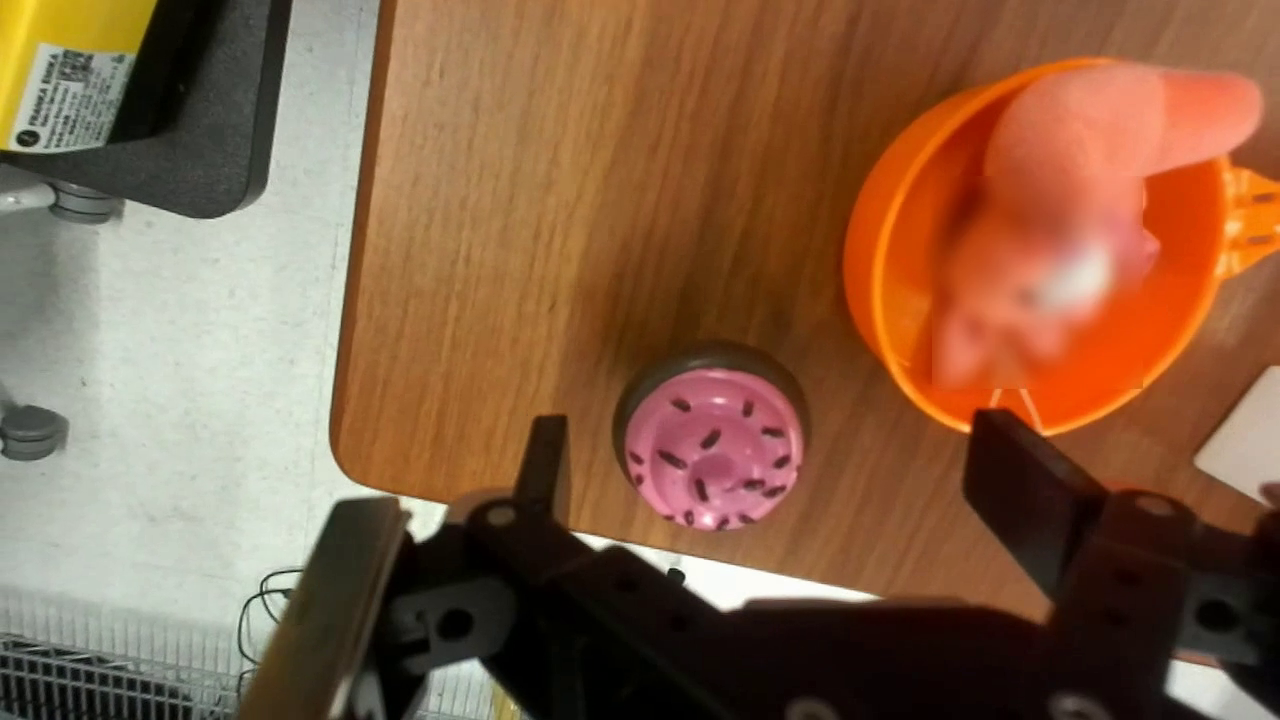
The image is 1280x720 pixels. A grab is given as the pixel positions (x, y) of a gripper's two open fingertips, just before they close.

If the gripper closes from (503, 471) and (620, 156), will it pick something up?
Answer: No

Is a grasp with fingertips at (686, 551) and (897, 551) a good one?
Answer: No

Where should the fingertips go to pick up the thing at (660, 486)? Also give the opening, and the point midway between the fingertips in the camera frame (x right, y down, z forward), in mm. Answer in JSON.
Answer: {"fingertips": [[576, 437], [843, 381]], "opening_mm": 72, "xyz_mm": [18, 13, 193]}

